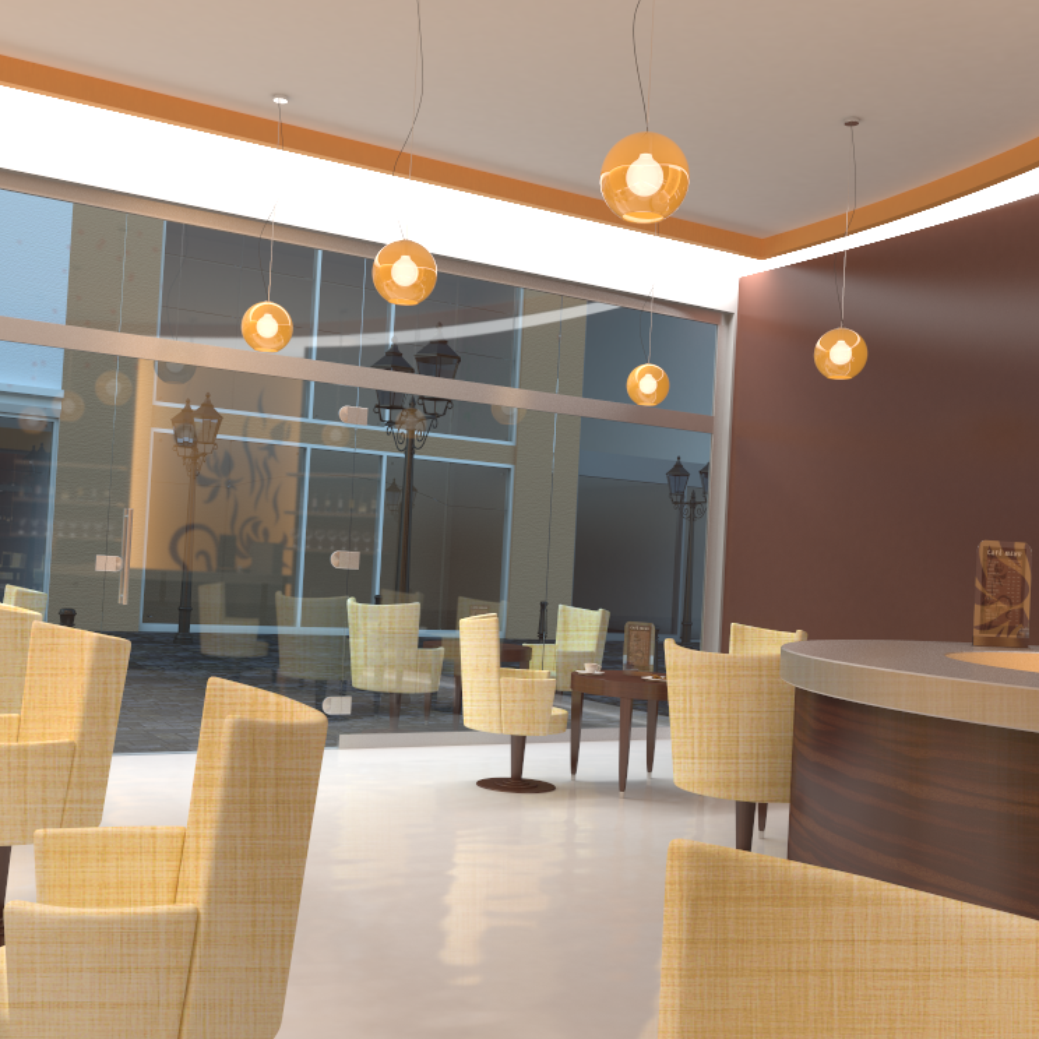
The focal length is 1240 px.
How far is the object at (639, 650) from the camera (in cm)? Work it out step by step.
Opposite edges: (640, 622), (638, 671)
Actual size ≈ 30.9 cm
Size in pixels = √((640 - 638)² + (671 - 622)²) = 49 px
Distance from the camera = focal length × actual size / size in pixels = 1240 × 30.9 / 49 = 782.0 cm
